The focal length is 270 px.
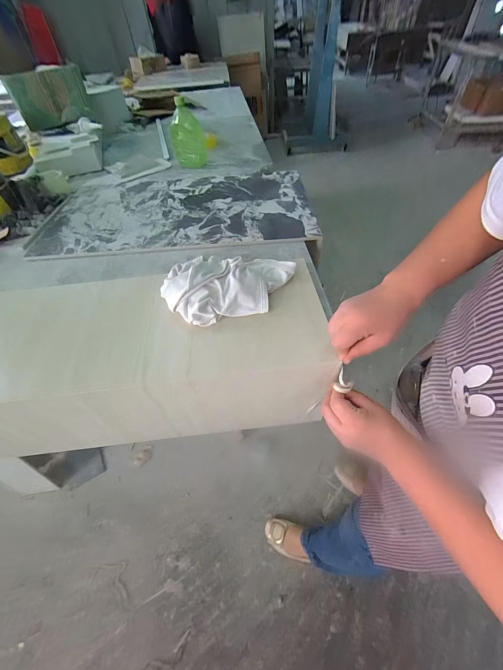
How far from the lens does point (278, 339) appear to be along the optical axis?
454 millimetres

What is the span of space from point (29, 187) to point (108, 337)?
24.34 inches

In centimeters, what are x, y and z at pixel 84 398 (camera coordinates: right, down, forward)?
(-26.1, 9.9, 41.6)

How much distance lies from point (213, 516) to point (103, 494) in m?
0.456

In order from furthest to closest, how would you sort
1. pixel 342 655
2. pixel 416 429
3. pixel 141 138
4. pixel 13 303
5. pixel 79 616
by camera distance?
pixel 141 138, pixel 79 616, pixel 342 655, pixel 13 303, pixel 416 429

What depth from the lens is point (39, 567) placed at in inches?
36.64

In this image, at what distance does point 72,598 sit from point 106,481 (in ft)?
1.128

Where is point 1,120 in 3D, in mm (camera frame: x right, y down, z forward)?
(-803, -690, 860)

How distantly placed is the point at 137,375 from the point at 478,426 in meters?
0.421

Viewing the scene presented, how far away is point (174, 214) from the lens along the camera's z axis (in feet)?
2.405

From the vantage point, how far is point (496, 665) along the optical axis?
2.408 ft

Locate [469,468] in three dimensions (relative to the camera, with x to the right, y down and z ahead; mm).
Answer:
(225, 139, 277)

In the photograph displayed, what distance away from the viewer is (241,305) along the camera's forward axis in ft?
1.556

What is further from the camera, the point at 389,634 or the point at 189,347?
the point at 389,634

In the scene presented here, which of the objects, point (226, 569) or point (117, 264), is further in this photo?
point (226, 569)

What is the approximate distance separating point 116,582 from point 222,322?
1.054 m

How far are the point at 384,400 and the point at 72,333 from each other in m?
1.295

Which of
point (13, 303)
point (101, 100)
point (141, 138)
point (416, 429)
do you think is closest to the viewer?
point (416, 429)

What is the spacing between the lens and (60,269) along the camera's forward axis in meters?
0.610

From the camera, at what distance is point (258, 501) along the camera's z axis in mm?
1045

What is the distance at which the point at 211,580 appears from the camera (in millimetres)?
903

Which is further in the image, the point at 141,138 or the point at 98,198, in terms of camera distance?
the point at 141,138

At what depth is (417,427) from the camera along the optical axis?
41.1 cm
